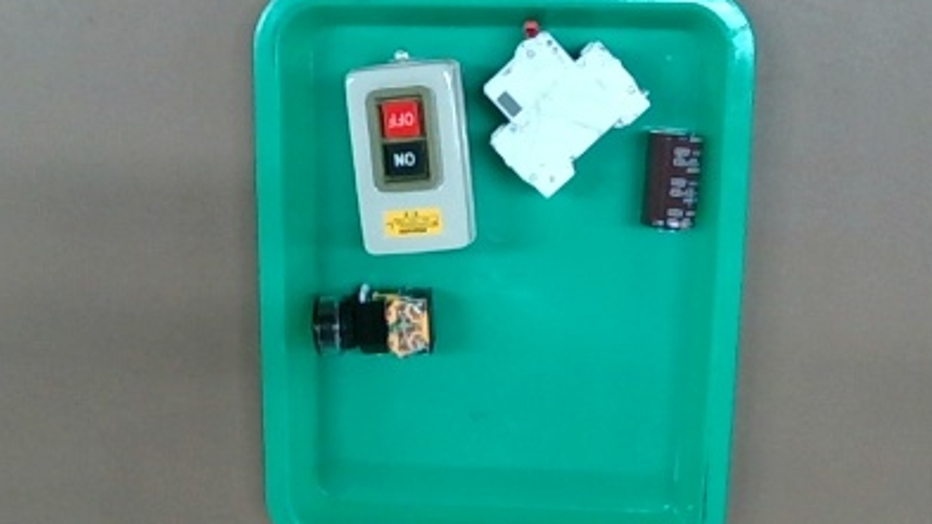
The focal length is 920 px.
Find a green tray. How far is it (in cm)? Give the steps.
Location: (558, 437)
Opposite edges: (259, 272), (741, 277)
Apparent span = √((741 - 259)² + (277 - 272)²) = 482 px
Physical span ≈ 26.2 cm
Depth = focal length · physical span / apparent span = 920 · 26.2 / 482 = 50.0 cm
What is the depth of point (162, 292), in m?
0.548
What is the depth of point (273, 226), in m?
0.505
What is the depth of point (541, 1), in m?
0.481
